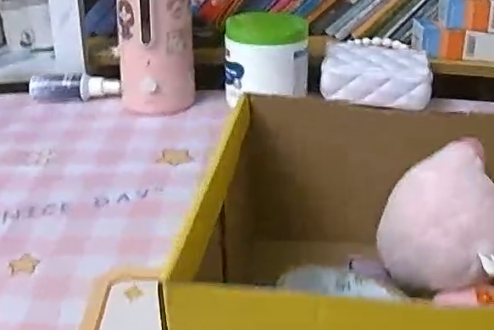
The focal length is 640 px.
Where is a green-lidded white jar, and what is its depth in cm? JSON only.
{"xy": [267, 53], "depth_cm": 65.3}
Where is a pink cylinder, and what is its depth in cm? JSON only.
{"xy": [152, 36], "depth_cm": 64.8}
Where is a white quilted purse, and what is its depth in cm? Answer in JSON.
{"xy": [377, 75], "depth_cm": 69.1}
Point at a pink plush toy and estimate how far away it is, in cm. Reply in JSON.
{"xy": [449, 223], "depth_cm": 34.2}
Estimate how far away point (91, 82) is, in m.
0.726
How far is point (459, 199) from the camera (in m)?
0.346
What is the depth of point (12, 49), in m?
0.895
